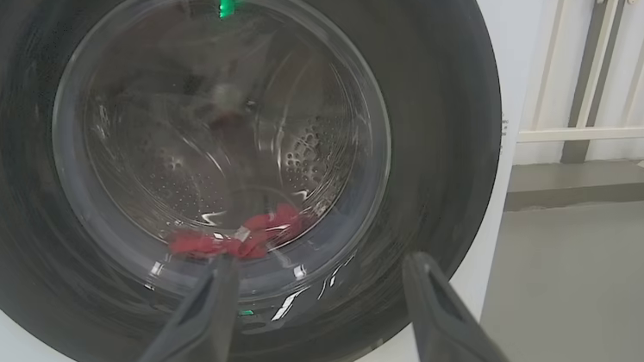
1. Is the gap between the camera and the spot at pixel (332, 259) smaller than 9 inches? Reply YES or NO.
NO.
2. Is the gap between the camera and the spot at pixel (618, 297) smaller than 70 inches? Reply YES or NO.
YES.
3. Is the gap between the camera and the spot at pixel (74, 46) smaller than 6.3 inches? Reply YES or NO.
NO.
